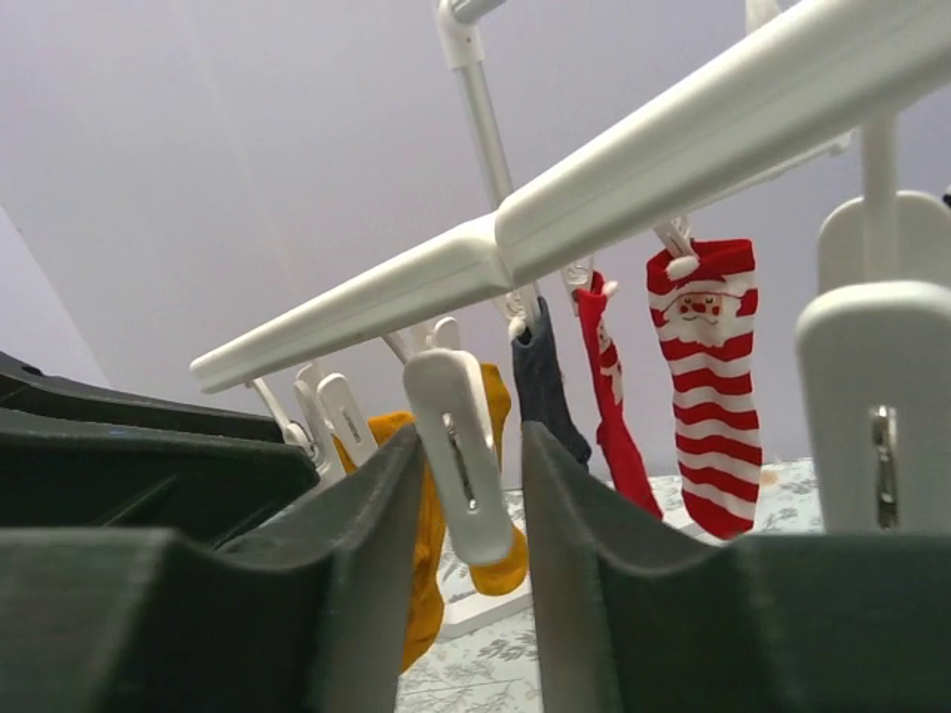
gripper opening for the white clip at pixel (443, 386) ... 0.016m
estimated depth of the red snowflake sock at pixel (705, 296) ... 0.409m
the white clip at pixel (443, 386) distance from lens ... 0.134m
the white clip at pixel (443, 386) ↔ the red snowflake sock at pixel (705, 296) distance ... 0.326m
